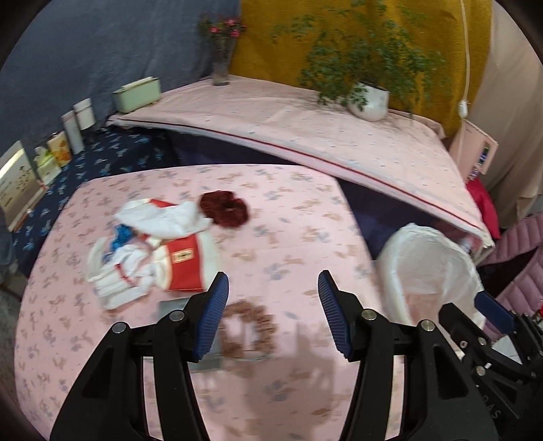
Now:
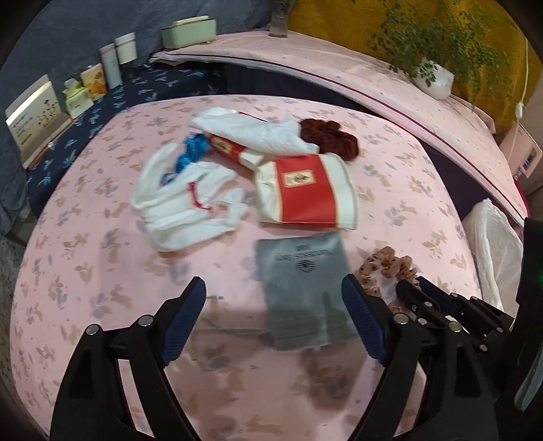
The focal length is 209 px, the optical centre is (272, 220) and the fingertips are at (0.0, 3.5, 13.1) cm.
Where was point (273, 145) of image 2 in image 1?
[163, 233]
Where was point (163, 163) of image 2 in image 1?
[100, 250]
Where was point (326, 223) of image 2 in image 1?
[196, 288]
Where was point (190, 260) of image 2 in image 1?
[123, 314]
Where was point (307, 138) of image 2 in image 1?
[203, 212]
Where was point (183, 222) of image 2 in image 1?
[115, 291]
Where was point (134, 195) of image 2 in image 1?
[87, 273]
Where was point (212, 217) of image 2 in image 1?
[133, 286]
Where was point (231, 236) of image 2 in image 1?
[146, 298]
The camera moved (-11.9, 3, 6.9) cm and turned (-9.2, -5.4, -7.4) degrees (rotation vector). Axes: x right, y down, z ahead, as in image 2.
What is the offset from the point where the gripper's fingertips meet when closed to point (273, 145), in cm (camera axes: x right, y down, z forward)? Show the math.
Match in image 1: (163, 233)
Lens distortion: too large to triangulate
Estimated depth ~ 18.8 cm
Right of the camera ~ 0.1 cm
Down from the camera ~ -7.0 cm
From the fingertips = (right, down, depth) - fingertips = (0.1, -7.0, 18.8) - (0.0, 3.5, 13.1) = (0.1, -10.5, 5.7) cm
Would the fingertips close on that exact spot? no
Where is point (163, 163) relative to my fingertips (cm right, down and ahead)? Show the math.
Match in image 1: (100, 250)
Lens distortion: too large to triangulate
Estimated depth ~ 17.4 cm
Right of the camera ~ -10.3 cm
Down from the camera ~ -5.4 cm
From the fingertips = (right, down, depth) - fingertips = (-10.3, -5.4, 17.4) - (0.0, 3.5, 13.1) = (-10.3, -8.9, 4.3) cm
Would the fingertips close on that exact spot? no
